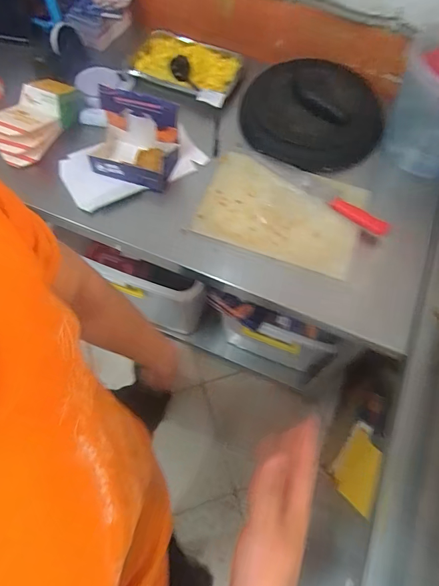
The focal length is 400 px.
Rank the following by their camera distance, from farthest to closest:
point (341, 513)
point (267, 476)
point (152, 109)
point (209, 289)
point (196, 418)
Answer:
1. point (196, 418)
2. point (341, 513)
3. point (209, 289)
4. point (152, 109)
5. point (267, 476)

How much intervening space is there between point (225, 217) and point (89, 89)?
59.6 cm

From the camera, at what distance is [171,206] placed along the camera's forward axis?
2.927 feet

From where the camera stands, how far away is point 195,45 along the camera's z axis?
1090mm

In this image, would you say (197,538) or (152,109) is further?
(197,538)

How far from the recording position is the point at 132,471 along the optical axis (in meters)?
0.400

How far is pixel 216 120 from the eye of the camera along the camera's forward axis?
101.8 centimetres

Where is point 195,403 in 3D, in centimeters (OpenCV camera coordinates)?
(-9.5, 42.9, 153.6)

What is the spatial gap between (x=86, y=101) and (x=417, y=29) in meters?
0.805

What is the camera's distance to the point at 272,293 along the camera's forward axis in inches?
31.05

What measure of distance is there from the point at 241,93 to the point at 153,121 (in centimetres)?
29.2

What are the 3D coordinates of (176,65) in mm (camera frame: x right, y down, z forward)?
(-113, -601, 1044)

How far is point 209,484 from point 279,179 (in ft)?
3.489

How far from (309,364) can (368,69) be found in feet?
2.945

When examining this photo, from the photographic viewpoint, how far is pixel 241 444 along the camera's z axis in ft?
4.605

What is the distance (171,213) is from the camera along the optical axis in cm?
88.1

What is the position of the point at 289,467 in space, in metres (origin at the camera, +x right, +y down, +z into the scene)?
(0.064, 0.161, 0.366)

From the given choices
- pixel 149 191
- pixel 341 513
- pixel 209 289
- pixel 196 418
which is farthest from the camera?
pixel 196 418

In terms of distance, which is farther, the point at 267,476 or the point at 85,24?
the point at 85,24

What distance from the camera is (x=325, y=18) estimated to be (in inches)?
38.76

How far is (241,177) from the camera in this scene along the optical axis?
914mm

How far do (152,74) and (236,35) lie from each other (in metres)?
0.312

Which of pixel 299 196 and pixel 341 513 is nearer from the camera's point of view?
pixel 299 196
